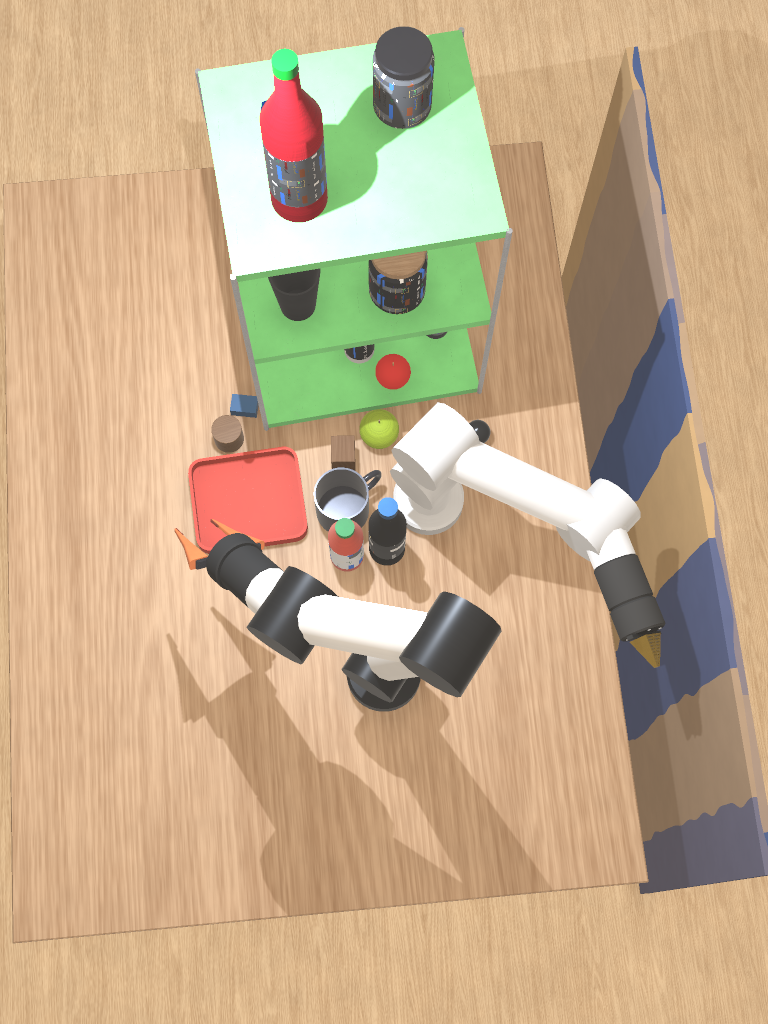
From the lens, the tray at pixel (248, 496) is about 2.30 m away.
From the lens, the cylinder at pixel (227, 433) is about 2.29 m away.
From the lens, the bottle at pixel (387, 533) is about 2.12 m away.
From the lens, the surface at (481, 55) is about 3.36 m away.
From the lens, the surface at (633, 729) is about 2.71 m away.
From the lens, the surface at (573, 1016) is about 2.71 m away.
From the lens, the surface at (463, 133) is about 1.86 m away.
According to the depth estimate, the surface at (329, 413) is 2.33 m from the camera.
